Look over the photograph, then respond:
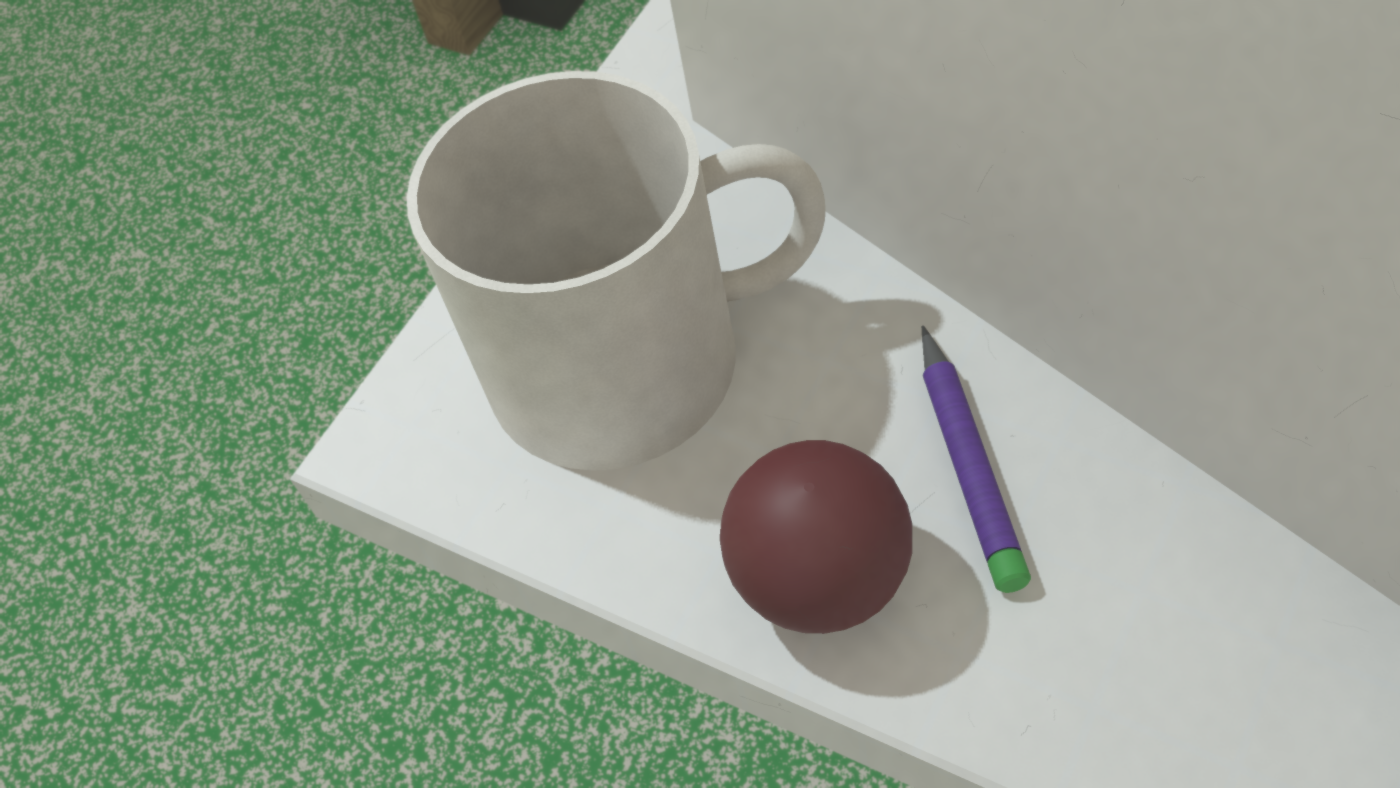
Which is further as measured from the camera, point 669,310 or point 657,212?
point 657,212

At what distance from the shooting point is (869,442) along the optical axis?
46.9cm

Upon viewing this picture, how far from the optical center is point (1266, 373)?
393 millimetres

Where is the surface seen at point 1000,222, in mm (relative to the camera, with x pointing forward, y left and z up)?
(444, -91, 52)

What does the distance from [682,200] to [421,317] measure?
14.9 cm

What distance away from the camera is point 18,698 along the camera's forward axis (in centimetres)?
124.7

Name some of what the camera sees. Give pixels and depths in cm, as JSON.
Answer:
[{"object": "ball", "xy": [816, 536], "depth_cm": 39.3}, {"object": "mug", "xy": [577, 214], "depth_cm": 49.7}]

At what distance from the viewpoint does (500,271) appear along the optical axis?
19.47 inches

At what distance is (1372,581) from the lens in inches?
16.42

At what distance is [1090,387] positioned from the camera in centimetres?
46.6

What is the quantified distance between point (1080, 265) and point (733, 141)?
165 millimetres

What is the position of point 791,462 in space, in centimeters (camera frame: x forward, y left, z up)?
(40.6, -2.5, -1.9)

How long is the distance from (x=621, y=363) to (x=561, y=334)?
0.079 feet

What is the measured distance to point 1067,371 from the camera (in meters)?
0.47

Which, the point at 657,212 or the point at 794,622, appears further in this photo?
the point at 657,212

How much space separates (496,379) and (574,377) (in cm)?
3.1

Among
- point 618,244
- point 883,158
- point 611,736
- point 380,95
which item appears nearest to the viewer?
point 883,158

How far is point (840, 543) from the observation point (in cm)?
39.3
